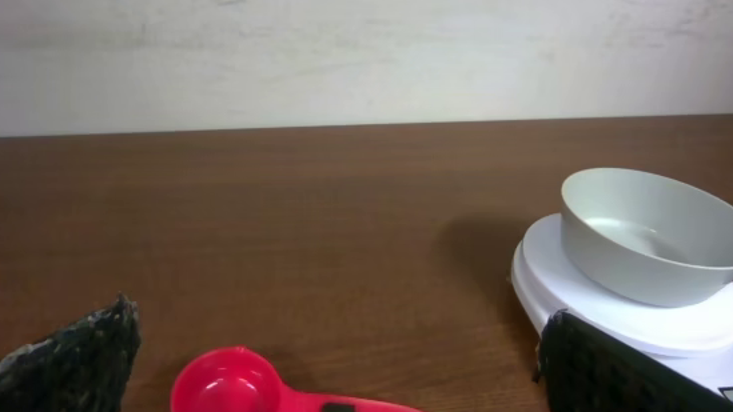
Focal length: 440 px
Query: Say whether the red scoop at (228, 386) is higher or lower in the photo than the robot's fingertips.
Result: lower
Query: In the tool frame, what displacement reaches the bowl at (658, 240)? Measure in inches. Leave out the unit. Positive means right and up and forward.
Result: (+9.8, -4.8, +8.4)
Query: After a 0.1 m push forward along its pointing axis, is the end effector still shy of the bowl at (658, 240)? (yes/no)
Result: yes
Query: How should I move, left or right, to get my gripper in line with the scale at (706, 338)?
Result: right
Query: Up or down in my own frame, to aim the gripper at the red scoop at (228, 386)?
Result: down
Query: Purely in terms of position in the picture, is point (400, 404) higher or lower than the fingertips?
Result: lower
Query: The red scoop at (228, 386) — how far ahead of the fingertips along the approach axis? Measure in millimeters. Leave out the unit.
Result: 107
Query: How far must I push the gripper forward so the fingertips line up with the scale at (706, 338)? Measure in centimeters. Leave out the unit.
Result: 12.6
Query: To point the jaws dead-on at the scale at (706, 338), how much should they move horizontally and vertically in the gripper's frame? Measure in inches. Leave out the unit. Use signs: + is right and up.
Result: (+8.9, -5.3)
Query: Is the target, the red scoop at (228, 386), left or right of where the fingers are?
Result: left
